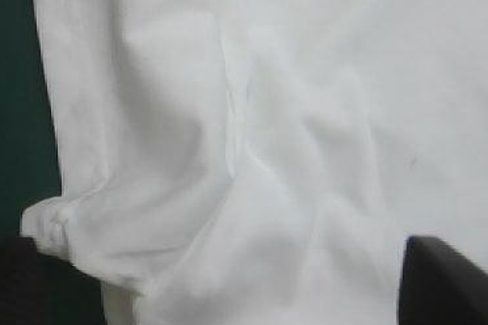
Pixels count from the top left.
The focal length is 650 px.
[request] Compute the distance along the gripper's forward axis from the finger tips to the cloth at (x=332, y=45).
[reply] 19.1 cm
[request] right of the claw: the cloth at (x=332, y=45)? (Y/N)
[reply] Y
